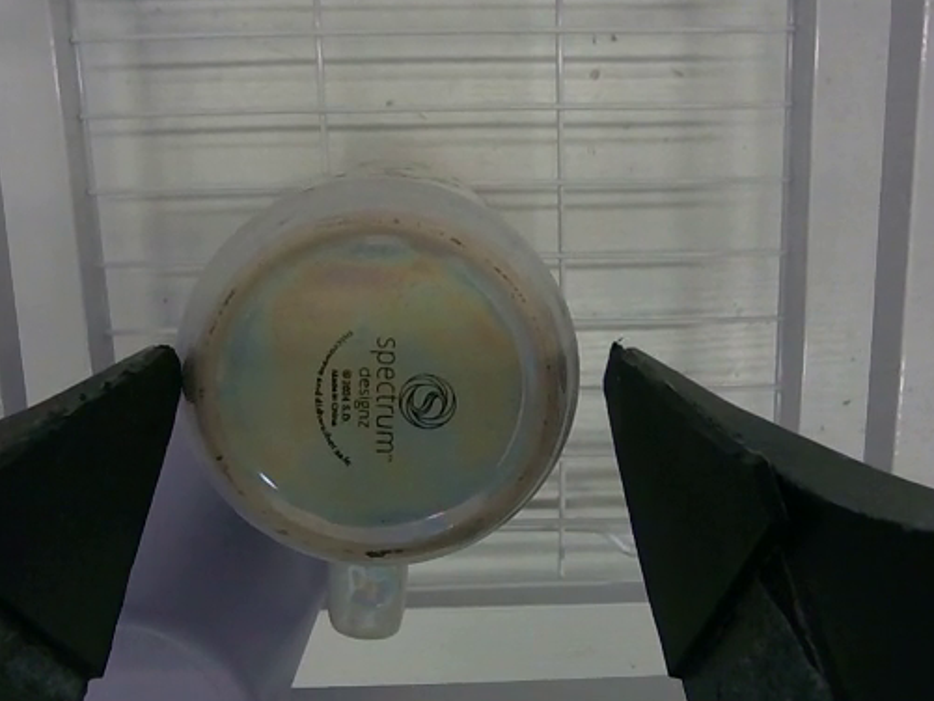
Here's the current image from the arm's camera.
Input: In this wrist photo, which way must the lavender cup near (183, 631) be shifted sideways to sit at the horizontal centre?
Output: right
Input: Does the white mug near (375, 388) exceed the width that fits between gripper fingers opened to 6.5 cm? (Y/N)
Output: Y
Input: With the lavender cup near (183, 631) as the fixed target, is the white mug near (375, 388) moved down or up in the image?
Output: down
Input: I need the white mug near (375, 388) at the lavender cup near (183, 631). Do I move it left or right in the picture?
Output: left
